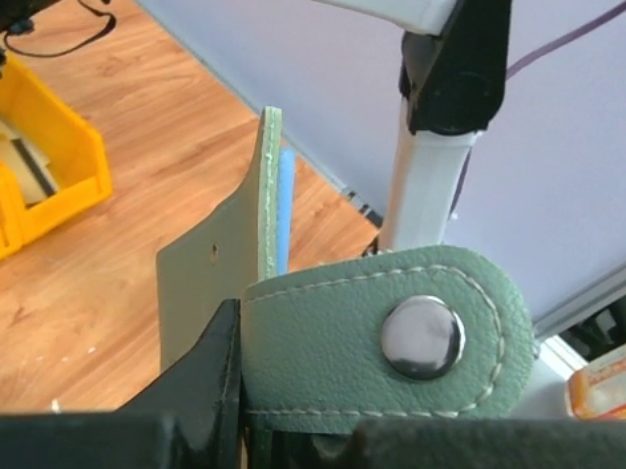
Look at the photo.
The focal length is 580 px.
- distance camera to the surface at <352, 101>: 36.3 in.
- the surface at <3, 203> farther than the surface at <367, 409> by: 15.9 in.
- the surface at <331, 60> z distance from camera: 35.6 in.
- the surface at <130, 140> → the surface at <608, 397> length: 29.3 in.
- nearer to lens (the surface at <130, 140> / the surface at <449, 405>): The surface at <449, 405>.
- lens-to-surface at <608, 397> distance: 32.9 in.
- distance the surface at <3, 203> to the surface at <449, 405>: 19.6 in.
